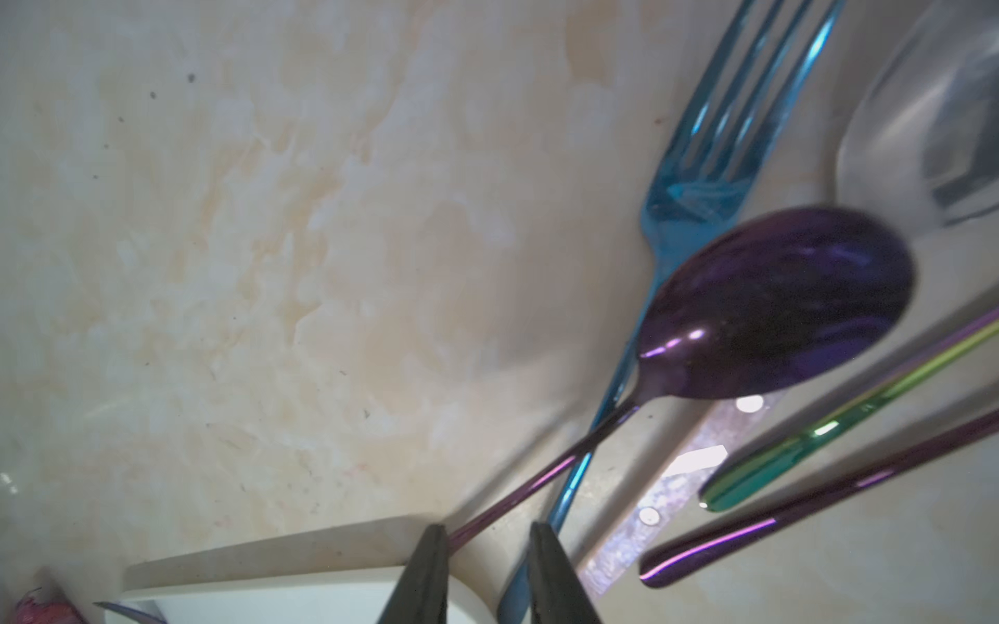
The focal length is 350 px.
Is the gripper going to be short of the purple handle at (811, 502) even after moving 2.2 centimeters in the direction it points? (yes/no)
no
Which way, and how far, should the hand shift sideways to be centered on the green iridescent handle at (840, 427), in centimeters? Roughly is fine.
I'd say 9 centimeters to the right.
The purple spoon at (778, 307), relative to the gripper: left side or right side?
Easy: right.
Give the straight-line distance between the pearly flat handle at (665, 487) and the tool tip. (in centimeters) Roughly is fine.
I estimate 6 centimeters.
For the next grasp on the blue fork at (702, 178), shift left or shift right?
Should be right.
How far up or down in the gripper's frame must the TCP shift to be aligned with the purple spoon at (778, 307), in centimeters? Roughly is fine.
Move the gripper 6 centimeters up.
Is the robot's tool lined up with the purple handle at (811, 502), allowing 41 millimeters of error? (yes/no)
no
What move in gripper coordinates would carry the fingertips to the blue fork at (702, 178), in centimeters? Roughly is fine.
You'd move 5 centimeters to the right, 8 centimeters up and 4 centimeters forward.
